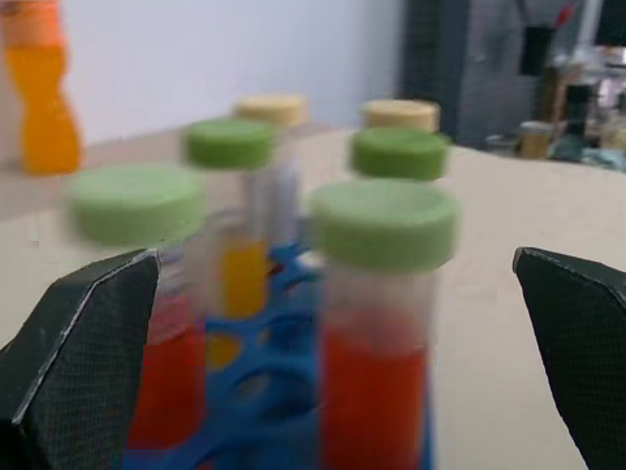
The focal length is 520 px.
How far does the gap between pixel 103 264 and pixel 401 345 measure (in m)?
0.083

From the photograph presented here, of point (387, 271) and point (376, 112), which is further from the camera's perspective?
point (376, 112)

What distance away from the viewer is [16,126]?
1.895ft

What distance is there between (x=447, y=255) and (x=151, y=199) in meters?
0.076

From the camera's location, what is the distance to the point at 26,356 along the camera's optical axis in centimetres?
6.2

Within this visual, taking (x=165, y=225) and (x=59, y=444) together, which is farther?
(x=165, y=225)

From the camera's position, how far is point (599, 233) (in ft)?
1.404

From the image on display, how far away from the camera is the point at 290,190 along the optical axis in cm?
24.9

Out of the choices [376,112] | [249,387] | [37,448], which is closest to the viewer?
[37,448]

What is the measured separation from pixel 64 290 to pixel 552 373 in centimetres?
8.2

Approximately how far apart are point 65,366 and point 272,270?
17.8cm

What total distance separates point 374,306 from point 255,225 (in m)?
0.084

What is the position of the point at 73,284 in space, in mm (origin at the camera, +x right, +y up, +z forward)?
(-36, -7, 75)

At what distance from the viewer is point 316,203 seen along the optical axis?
0.137 metres

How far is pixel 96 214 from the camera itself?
0.118 m

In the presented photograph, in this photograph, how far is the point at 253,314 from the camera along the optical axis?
8.41 inches

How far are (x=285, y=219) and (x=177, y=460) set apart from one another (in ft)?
0.434

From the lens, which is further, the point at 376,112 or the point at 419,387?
the point at 376,112

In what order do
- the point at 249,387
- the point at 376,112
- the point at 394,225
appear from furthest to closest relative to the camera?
the point at 376,112, the point at 249,387, the point at 394,225

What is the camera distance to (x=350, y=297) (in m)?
0.136

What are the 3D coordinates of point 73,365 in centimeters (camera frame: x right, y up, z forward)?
(-3.1, -1.7, 6.5)

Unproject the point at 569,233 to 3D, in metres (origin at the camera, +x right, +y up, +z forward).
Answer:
(0.209, 0.001, 0.426)

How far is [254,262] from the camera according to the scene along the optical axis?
0.209m
